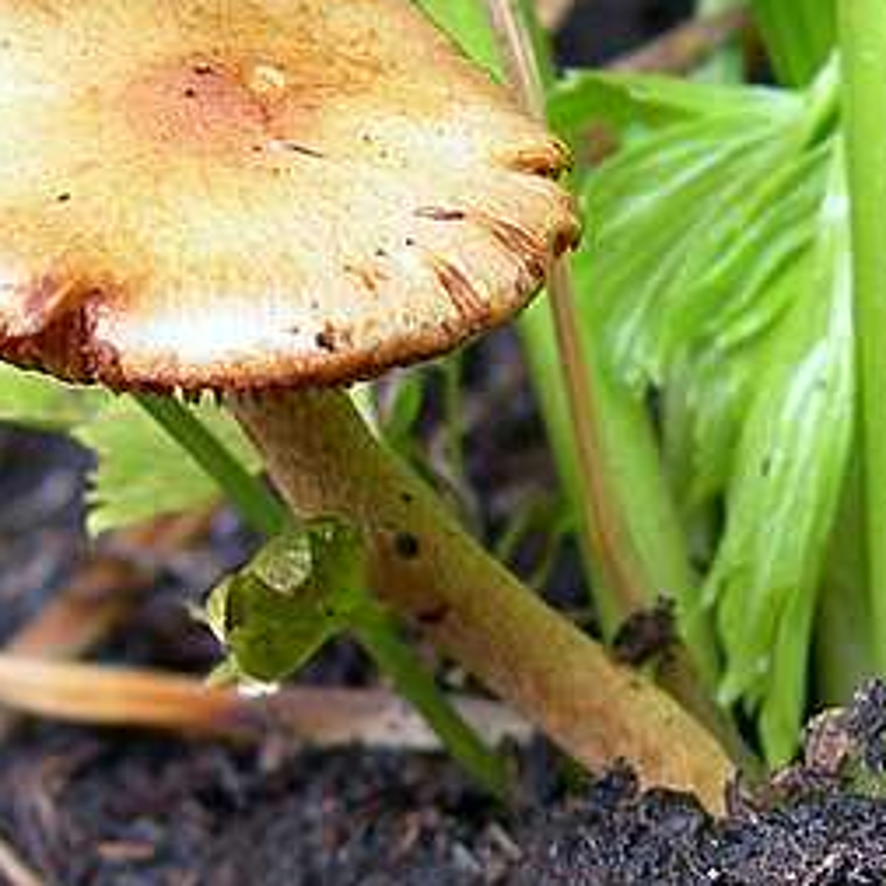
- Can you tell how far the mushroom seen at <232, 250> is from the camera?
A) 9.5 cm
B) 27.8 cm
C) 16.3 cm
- B)
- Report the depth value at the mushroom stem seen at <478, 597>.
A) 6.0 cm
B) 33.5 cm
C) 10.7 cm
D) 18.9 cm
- B)
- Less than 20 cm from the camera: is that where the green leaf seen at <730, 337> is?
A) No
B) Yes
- A)
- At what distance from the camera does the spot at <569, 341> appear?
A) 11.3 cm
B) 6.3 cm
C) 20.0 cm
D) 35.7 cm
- D)
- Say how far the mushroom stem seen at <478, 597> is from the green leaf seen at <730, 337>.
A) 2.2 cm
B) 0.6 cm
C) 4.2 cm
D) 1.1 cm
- C)
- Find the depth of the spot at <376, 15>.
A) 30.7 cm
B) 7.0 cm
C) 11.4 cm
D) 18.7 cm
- A)
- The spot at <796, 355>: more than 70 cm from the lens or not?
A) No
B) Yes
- A)
